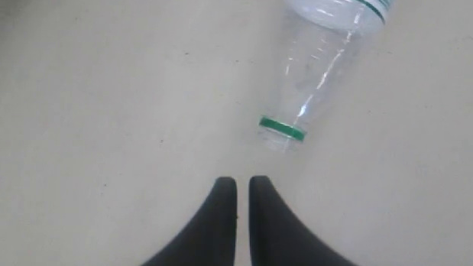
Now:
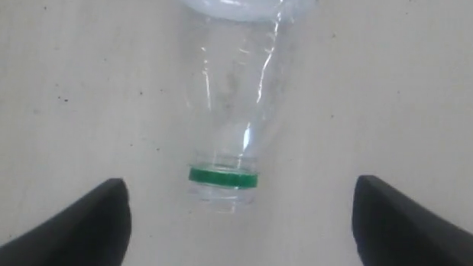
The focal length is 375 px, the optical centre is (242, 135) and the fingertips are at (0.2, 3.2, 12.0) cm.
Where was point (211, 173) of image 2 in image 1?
[276, 122]
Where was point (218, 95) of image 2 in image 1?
[294, 75]
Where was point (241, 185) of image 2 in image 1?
[293, 136]
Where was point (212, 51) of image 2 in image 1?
[299, 44]
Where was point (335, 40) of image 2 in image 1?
[390, 56]
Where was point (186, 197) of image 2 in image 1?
[253, 135]
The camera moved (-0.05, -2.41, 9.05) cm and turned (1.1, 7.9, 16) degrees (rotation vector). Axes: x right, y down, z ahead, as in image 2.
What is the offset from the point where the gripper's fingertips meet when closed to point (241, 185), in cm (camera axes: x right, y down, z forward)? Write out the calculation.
Match in image 1: (293, 136)
Lens distortion: small
Without the rotation = (293, 136) rotated by (-1.1, -7.9, -16) degrees = (241, 136)
Parallax in y = 136 - 185 = -49 px
Pixels from centre = 136 - 135 = 1 px
Depth = (focal length * move down - pixels from centre * move ahead) / parallax = (375 * (-2.41) - 1 * 9.05) / (-49) = (-903.75 - 9.05) / (-49) = -912.8 / (-49) = 18.6 cm
Right of the camera = (x - centre x) * depth / focal length = (241 - 242) * 18.6 / 375 = 0.0 cm
Down from the camera = (y - centre y) * depth / focal length = (185 - 135) * 18.6 / 375 = 2.5 cm
Offset = (right, down, depth) - fingertips = (0.0, 2.5, 18.6) - (0.2, 3.2, 12.0) = (-0.2, -0.7, 6.6) cm
Between the fingers? no
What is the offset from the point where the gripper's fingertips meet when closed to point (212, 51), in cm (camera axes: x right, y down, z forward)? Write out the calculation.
Match in image 1: (299, 44)
Lens distortion: small
Without the rotation = (299, 44) rotated by (-1.1, -7.9, -16) degrees = (221, 47)
Parallax in x = 221 - 212 = 9 px, too small to triangulate
Estimated depth ≈ 20.6 cm
Right of the camera = (x - centre x) * depth / focal length = (212 - 242) * 20.6 / 375 = -1.6 cm
Down from the camera = (y - centre y) * depth / focal length = (51 - 135) * 20.6 / 375 = -4.6 cm
Offset = (right, down, depth) - fingertips = (-1.6, -4.6, 20.6) - (0.2, 3.2, 12.0) = (-1.8, -7.8, 8.6) cm
Between the fingers? no
